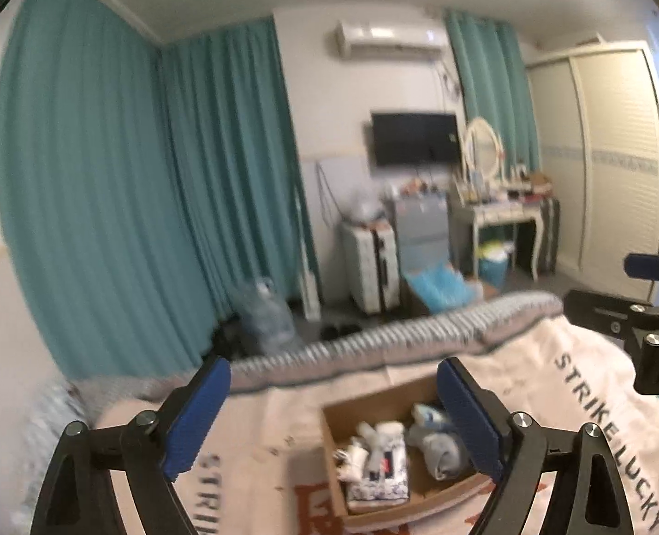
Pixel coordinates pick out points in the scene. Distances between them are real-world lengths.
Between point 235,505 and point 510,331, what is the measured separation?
66.0 centimetres

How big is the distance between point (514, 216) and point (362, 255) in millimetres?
1216

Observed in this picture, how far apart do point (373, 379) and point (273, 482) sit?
275mm

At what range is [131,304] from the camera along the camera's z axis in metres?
1.039

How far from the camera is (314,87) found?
5.834 feet

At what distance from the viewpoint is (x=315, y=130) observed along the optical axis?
1.882 m

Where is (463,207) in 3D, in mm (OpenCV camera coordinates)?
(970, -445, 1884)

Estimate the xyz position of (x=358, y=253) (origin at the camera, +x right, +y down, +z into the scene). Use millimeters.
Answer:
(181, -90, 1779)

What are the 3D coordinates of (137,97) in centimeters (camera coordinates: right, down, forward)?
(-116.3, -105.6, 120.9)

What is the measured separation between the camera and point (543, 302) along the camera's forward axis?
2.018ft

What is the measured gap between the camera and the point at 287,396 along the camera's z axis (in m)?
0.512

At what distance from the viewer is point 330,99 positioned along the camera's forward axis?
1.814 meters

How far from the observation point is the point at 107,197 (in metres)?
0.960

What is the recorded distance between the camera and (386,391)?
38.9 cm

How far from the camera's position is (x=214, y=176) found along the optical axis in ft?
6.143

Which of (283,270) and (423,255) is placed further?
(283,270)

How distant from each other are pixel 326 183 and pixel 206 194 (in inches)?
34.59

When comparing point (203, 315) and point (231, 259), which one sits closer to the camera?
point (203, 315)

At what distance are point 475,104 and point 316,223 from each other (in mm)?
1650

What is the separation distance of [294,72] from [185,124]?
87.4 cm
